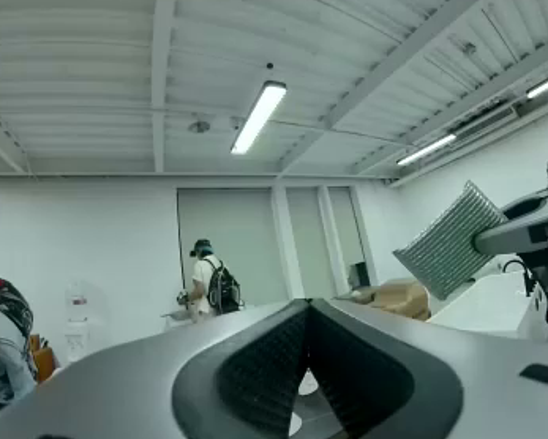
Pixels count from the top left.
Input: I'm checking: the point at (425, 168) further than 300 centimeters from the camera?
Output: Yes
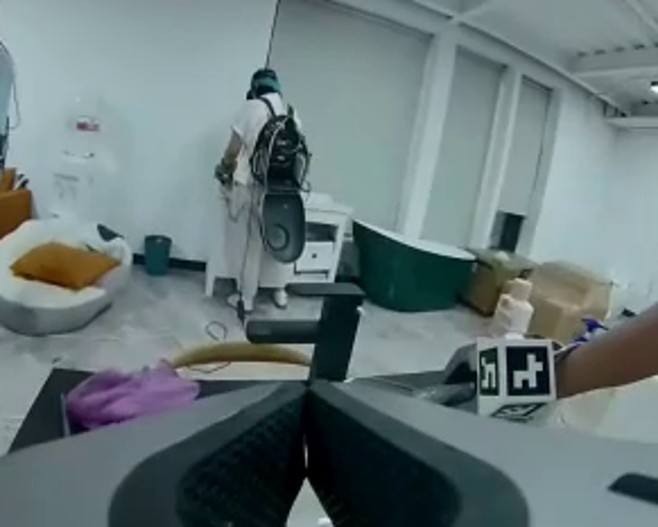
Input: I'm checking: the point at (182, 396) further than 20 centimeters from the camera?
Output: Yes
